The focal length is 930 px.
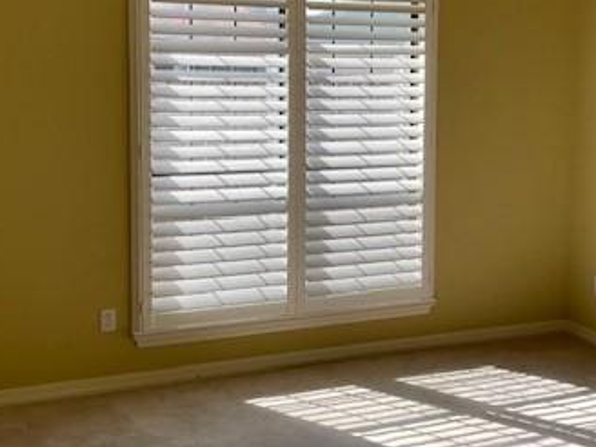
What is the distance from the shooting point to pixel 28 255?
14.3 feet

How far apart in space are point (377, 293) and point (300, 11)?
1.52m

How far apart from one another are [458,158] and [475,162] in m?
0.11

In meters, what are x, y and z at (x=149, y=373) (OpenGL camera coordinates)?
(-0.70, -0.71, -4.65)

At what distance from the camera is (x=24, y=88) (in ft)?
13.9

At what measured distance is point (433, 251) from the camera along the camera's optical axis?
503cm

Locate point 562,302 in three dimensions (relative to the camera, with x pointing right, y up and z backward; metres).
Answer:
(1.56, -0.47, -5.41)

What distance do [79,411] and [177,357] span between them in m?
0.55

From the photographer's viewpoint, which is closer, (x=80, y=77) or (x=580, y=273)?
(x=80, y=77)

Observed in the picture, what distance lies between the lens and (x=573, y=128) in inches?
207

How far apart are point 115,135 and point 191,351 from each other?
113cm

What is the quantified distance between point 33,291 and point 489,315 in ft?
8.02

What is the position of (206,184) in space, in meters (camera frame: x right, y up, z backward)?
(-0.43, 0.19, -4.49)

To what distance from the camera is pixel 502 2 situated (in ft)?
16.3

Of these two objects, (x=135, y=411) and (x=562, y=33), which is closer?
(x=135, y=411)

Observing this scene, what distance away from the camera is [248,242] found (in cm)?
463

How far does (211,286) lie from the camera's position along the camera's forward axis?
4602mm

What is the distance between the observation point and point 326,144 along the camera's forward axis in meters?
4.69

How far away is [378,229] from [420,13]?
1.16 metres

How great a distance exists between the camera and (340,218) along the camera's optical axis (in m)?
4.79

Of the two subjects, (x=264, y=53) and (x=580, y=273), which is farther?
(x=580, y=273)
